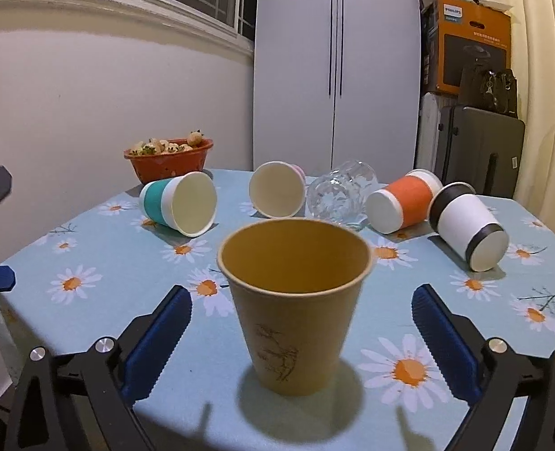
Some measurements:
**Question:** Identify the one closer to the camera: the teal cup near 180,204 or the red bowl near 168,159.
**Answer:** Looks like the teal cup.

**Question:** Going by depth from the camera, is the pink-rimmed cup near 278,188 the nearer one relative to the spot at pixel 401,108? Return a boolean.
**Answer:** true

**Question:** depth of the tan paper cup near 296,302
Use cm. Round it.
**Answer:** It's about 10 centimeters away.

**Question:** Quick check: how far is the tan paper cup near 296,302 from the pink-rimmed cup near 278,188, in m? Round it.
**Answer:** I get 0.27 meters.

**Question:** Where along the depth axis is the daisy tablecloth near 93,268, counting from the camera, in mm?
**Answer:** Roughly 249 millimeters from the viewpoint.

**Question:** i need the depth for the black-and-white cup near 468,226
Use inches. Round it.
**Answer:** Its depth is about 9 inches.

